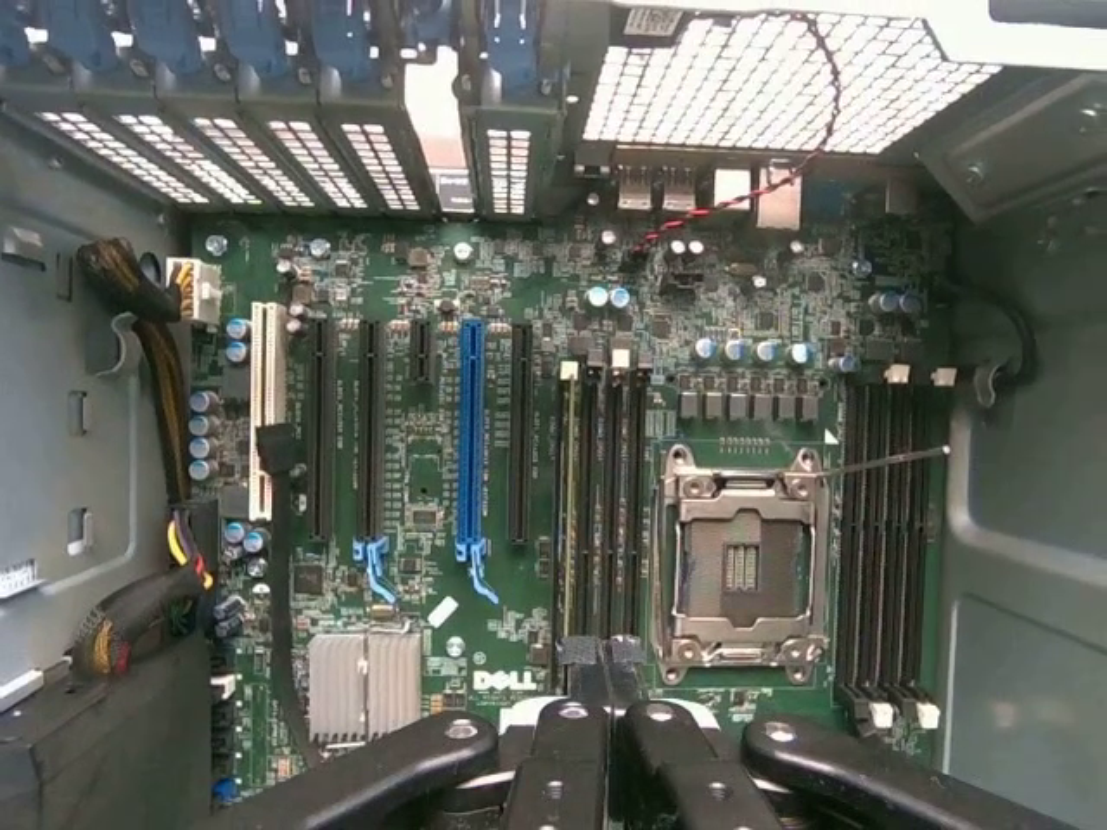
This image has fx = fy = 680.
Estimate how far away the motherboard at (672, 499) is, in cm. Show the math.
Physical size ≈ 30.6 cm
Opposite edges: (220, 505), (938, 496)
Apparent size = √((938 - 220)² + (505 - 496)²) = 718 px
Distance from the camera = focal length × physical size / apparent size = 680 × 30.6 / 718 = 29.0 cm
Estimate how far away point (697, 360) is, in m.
0.288
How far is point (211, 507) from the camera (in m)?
0.274
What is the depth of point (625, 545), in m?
0.289
